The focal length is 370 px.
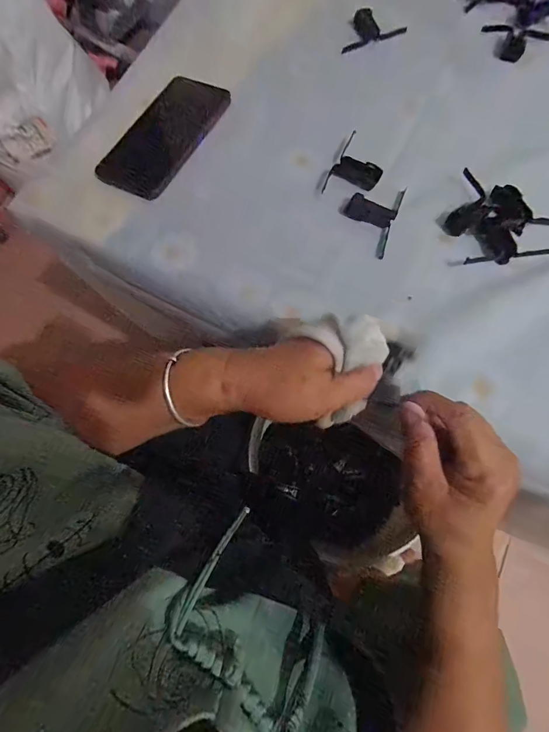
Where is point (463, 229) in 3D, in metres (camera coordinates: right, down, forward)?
(0.182, -0.132, 0.352)

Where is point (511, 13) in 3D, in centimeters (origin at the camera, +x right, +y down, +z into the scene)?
(29.1, -43.2, 44.9)

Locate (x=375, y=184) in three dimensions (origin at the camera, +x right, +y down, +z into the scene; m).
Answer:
(0.103, -0.185, 0.373)

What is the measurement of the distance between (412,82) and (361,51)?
7.8cm

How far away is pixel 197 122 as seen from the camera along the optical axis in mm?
415

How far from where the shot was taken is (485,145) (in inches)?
15.12

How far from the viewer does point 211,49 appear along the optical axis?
44.8 centimetres

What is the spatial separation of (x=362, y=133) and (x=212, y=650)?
468 millimetres

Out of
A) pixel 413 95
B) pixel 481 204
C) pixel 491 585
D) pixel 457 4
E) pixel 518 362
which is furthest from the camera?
pixel 457 4

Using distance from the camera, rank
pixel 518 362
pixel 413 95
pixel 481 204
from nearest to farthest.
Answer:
pixel 518 362
pixel 481 204
pixel 413 95

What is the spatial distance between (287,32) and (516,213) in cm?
35.6

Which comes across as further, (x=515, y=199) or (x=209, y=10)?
(x=209, y=10)

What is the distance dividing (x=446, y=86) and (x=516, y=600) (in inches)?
41.50

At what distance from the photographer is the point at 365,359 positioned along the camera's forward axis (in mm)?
230

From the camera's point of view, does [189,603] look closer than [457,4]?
Yes

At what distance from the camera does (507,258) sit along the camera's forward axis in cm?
33.8

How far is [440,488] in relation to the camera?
0.230 metres

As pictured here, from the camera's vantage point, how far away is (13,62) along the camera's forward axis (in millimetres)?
723

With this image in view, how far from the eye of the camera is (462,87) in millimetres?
413

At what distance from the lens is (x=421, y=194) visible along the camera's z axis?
0.369 m

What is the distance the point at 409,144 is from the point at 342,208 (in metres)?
0.112

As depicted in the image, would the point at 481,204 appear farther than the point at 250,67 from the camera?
No

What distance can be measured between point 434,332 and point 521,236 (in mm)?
126
